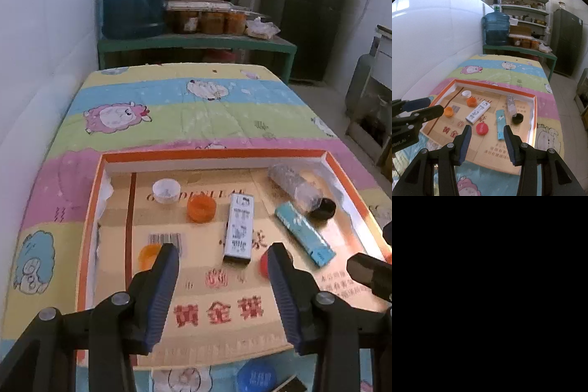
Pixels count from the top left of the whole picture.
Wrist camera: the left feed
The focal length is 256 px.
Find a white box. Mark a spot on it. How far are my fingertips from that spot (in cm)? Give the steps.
Where the fingertips would meet: at (223, 248), depth ≈ 13.1 cm
White box: at (239, 228), depth ≈ 24.4 cm
Ahead = object depth - fingertip depth = 24.4 - 13.1 = 11.3 cm
Right of the fingertips ≈ 1.5 cm
Down from the fingertips ≈ 0.9 cm
Total distance = √(ahead² + right² + down²) = √(11.3² + 1.5² + 0.9²) = 11.4 cm
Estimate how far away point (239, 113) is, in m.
0.447
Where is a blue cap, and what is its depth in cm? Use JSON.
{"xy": [255, 377], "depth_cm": 14.9}
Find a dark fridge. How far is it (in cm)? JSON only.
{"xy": [306, 2], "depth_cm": 156.9}
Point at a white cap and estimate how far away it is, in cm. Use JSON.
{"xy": [166, 190], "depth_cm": 27.2}
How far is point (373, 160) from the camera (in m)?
1.343
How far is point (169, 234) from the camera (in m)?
0.241
